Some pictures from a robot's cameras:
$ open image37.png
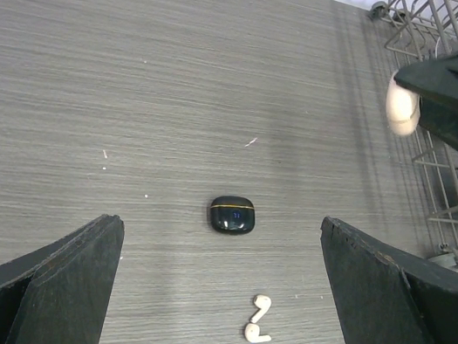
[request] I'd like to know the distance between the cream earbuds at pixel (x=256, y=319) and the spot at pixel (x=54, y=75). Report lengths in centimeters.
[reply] 36.2
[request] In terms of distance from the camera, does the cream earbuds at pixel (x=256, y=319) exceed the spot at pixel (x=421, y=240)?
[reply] No.
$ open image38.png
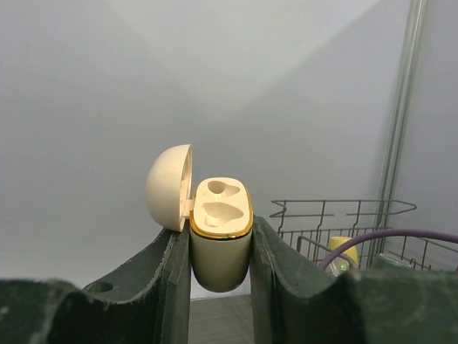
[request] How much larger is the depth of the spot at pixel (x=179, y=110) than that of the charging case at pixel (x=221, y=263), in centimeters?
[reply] 60.0
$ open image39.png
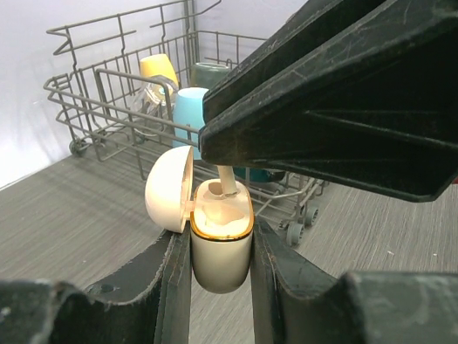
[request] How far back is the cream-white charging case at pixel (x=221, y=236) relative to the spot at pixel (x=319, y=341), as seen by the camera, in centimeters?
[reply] 6.4
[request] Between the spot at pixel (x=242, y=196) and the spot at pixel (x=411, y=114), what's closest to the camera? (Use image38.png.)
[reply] spot at pixel (x=242, y=196)
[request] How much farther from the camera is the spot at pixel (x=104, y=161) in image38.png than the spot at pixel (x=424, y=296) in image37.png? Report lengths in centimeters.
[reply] 60.0
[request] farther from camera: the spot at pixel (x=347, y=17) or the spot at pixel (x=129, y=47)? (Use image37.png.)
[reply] spot at pixel (x=347, y=17)
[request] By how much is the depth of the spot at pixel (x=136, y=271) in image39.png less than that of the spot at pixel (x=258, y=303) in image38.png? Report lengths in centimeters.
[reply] 2.0
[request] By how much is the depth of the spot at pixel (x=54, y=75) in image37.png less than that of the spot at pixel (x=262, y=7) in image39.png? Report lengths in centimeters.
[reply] 39.2
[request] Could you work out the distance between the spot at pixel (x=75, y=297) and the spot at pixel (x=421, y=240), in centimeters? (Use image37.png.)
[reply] 51.1
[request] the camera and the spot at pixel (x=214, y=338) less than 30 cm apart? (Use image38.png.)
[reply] No.
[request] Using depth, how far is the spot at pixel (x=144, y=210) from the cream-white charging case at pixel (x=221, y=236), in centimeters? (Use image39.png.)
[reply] 44.4
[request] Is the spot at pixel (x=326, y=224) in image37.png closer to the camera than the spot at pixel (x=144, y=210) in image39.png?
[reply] Yes.
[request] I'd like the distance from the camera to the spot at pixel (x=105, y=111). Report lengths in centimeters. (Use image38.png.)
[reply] 65.8
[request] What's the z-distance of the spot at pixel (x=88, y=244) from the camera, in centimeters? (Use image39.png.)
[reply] 47.3
